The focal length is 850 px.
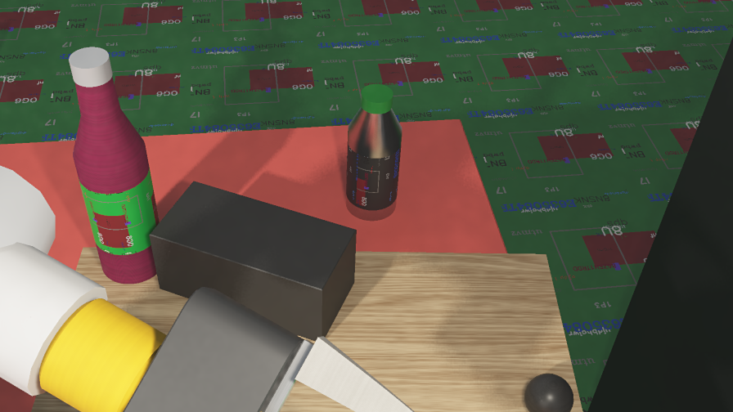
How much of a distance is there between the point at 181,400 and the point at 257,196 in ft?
1.716

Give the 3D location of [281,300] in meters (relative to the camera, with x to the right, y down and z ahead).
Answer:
(-0.073, 0.082, 0.731)

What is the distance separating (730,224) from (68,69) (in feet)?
6.686

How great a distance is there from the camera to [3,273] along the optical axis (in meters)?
0.387

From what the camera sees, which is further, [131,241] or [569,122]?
[569,122]

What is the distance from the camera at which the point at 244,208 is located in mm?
768

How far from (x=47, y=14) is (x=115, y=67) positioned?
0.401 m

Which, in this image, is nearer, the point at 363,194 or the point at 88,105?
the point at 88,105

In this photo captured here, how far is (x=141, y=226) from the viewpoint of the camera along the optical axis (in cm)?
75.3

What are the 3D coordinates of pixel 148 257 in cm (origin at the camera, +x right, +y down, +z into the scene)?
(-20.1, 4.8, 78.2)

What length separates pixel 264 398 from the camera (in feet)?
1.227

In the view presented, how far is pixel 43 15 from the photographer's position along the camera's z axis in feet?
8.928

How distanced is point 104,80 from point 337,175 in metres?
0.317

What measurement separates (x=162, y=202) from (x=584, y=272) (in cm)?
134.1

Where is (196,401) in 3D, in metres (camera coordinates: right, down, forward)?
(-0.075, 0.087, 0.375)

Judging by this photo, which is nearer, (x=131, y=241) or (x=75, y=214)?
(x=131, y=241)

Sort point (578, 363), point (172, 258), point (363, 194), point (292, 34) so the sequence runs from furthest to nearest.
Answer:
point (292, 34) → point (578, 363) → point (363, 194) → point (172, 258)

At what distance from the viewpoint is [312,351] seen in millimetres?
387

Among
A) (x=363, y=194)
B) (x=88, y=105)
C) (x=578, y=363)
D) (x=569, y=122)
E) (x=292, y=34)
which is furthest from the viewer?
(x=292, y=34)

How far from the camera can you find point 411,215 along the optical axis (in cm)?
87.6

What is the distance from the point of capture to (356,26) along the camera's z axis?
2746 millimetres

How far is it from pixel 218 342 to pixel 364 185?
0.470 m

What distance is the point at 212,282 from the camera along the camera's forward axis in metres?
0.752
